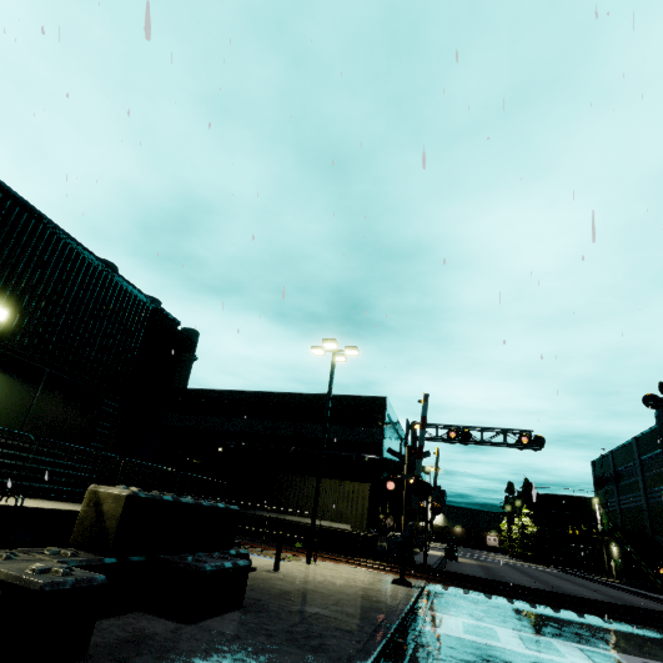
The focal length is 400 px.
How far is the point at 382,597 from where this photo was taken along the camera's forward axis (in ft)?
37.7

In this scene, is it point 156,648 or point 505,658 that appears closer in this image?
point 156,648

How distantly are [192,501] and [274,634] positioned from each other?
2.89 metres

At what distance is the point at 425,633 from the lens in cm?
925

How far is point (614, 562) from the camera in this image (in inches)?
2034

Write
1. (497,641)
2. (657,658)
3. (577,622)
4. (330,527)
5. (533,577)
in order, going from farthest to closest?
(533,577) → (330,527) → (577,622) → (657,658) → (497,641)

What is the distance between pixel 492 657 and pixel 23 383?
11.0 meters

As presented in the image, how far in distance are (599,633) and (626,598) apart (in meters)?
21.9

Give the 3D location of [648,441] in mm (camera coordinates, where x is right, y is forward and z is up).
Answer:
(32447, 43100, -11639)

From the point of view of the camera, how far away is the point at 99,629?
5.18 metres

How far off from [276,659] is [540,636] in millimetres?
9700

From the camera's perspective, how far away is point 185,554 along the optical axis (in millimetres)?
7014

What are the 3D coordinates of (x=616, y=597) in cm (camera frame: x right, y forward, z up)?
(1982, 2863, -1886)

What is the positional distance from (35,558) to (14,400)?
3.51 m

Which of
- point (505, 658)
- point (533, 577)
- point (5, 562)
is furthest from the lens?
point (533, 577)

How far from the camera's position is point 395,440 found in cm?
3603

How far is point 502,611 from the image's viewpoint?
568 inches

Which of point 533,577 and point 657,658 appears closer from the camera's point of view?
point 657,658

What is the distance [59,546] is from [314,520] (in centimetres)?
1240

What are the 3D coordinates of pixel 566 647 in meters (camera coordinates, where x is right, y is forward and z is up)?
(5.99, 10.35, -8.20)

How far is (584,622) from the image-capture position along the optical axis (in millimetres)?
15005

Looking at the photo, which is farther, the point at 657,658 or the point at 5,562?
the point at 657,658

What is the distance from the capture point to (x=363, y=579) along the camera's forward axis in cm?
1446
